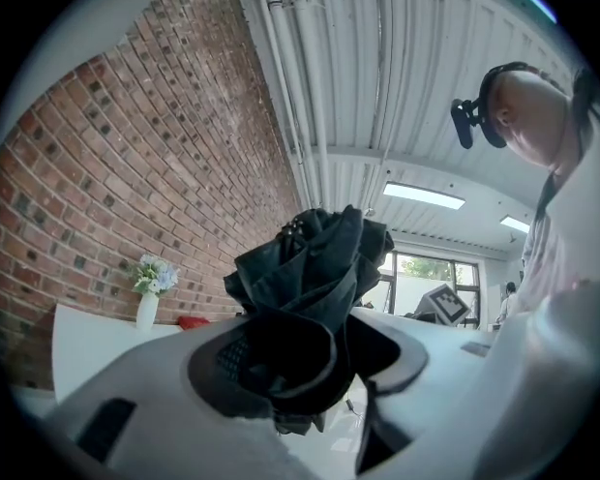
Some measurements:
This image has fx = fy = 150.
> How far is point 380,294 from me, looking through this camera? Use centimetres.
Approximately 293.8 cm
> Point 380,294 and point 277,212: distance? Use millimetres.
Approximately 2906 mm
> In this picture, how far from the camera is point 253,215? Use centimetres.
Approximately 121.5 cm
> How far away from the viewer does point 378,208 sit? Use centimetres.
Approximately 255.5 cm
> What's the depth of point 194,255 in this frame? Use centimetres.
Approximately 72.1 cm
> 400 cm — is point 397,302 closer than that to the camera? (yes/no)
Yes
